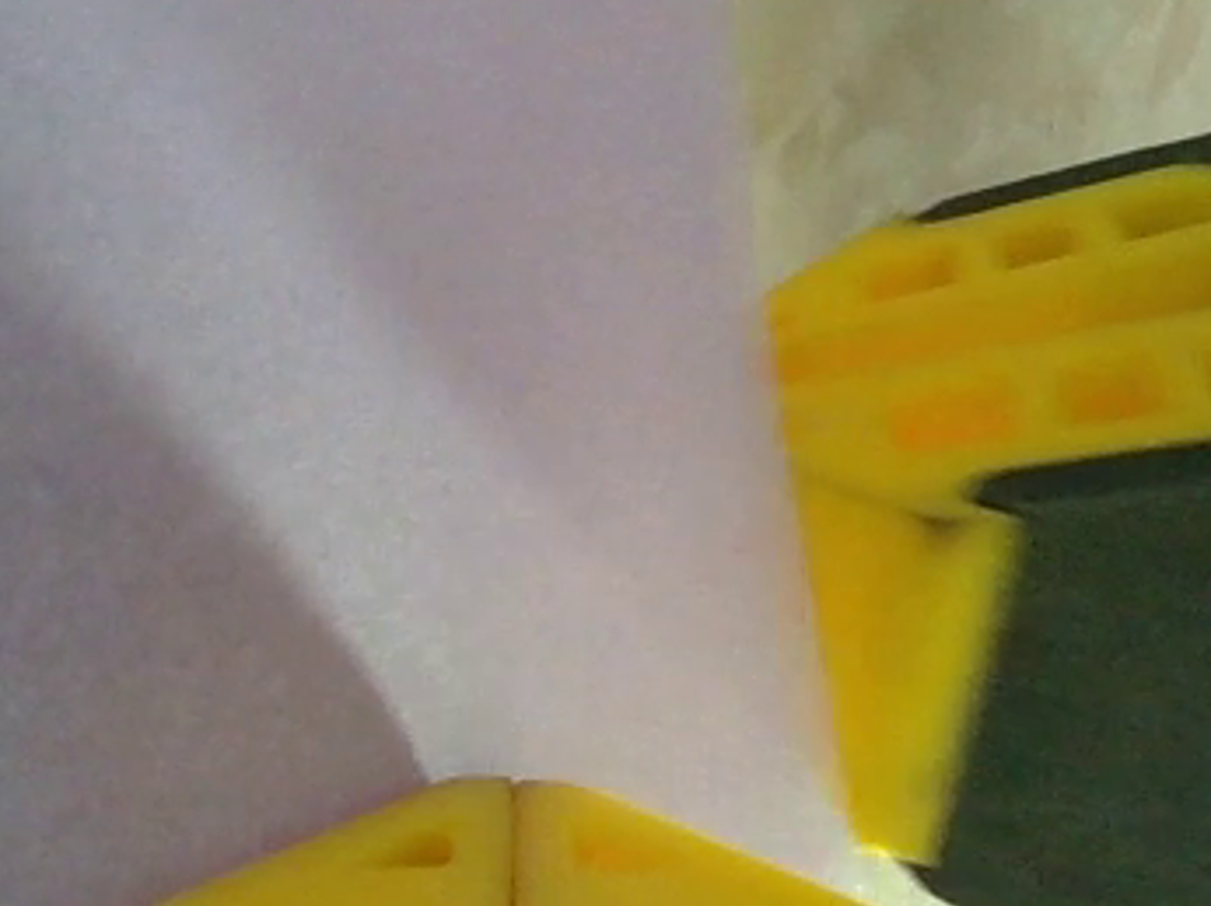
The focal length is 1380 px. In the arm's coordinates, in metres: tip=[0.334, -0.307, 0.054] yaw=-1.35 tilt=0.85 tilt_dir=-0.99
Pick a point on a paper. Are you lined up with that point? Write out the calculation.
Paper: pixel (106, 131)
Where the gripper would land if it went straight down: (199, 691)
Error right in the picture ≈ -0.007 m
Error up in the picture ≈ 0.048 m
Picture right, in the arm's axes = (cos(yaw), sin(yaw)) = (cos(-1.35), sin(-1.35)) = (0.219, -0.976)
Picture up, in the arm's axes = (-sin(yaw), cos(yaw)) = (0.976, 0.219)
Move = error right × picture right + error up × picture up = -0.007 × (0.219, -0.976) + 0.048 × (0.976, 0.219) = (0.045, 0.017) m
Target = tip + move = (0.334, -0.307) + (0.045, 0.017) = (0.379, -0.290) m
Length of the move = √(0.045² + 0.017²) = 0.048 m
Lined up (within 0.02 m)? 0.048 ≥ 0.02, so no
